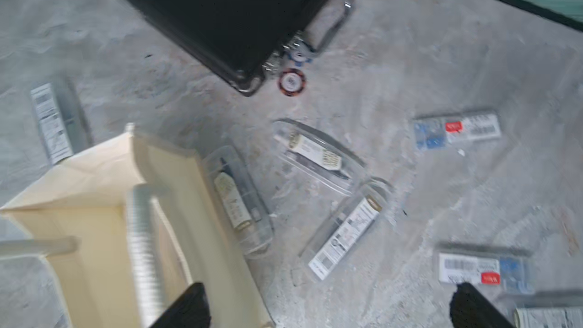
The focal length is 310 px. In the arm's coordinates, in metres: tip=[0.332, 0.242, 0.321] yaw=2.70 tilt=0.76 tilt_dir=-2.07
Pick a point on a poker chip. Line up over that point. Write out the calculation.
Poker chip: at (293, 80)
Going straight down, the gripper lands at: (308, 245)
Error right in the picture: about -0.026 m
Error up in the picture: about 0.212 m
Picture right, in the arm's axes = (cos(yaw), sin(yaw)) = (cos(2.70), sin(2.70)) = (-0.904, 0.427)
Picture up, in the arm's axes = (-sin(yaw), cos(yaw)) = (-0.427, -0.904)
Move = error right * picture right + error up * picture up = -0.026 * (-0.904, 0.427) + 0.212 * (-0.427, -0.904) = (-0.067, -0.203) m
New position = tip + move = (0.332, 0.242) + (-0.067, -0.203) = (0.265, 0.039) m
Distance to move = sqrt((-0.067)^2 + (-0.203)^2) = 0.214 m
Lined up before moving (within 0.02 m)? 0.214 >= 0.02, so no
